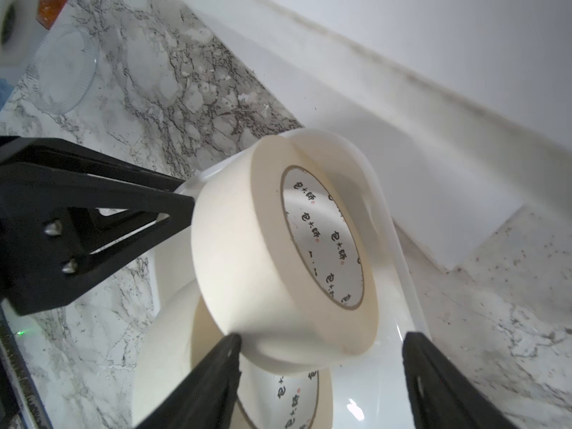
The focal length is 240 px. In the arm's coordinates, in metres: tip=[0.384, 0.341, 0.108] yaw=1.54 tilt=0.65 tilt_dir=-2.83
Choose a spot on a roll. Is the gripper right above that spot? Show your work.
Roll: pixel (280, 255)
Spot straight below the gripper: (347, 302)
Error right in the picture ≈ -0.008 m
Error up in the picture ≈ 0.035 m
Picture right, in the arm's axes = (cos(yaw), sin(yaw)) = (cos(1.54), sin(1.54)) = (0.031, 1.000)
Picture up, in the arm's axes = (-sin(yaw), cos(yaw)) = (-1.000, 0.031)
Move = error right * picture right + error up * picture up = -0.008 * (0.031, 1.000) + 0.035 * (-1.000, 0.031) = (-0.035, -0.007) m
Goal = tip + move = (0.384, 0.341) + (-0.035, -0.007) = (0.349, 0.334) m
Distance to move = sqrt((-0.035)^2 + (-0.007)^2) = 0.036 m
Lined up (within 0.02 m)? 0.036 >= 0.02, so no
